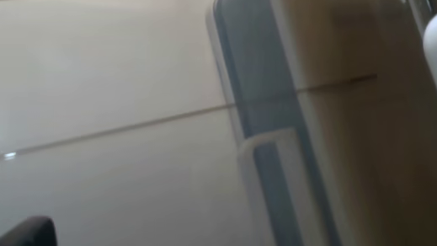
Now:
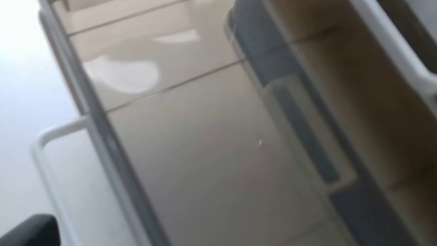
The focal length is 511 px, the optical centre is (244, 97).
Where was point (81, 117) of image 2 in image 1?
out of view
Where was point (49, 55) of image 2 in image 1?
out of view
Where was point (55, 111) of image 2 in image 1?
out of view
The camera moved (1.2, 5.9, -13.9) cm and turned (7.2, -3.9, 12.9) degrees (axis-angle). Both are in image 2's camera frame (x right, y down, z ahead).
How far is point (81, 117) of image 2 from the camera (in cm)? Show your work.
Same point in image 1: out of view, so can't triangulate
Depth by eye ≈ 28.6 cm
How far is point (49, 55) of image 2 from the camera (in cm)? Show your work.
Same point in image 1: out of view, so can't triangulate
Depth by eye ≈ 44.4 cm
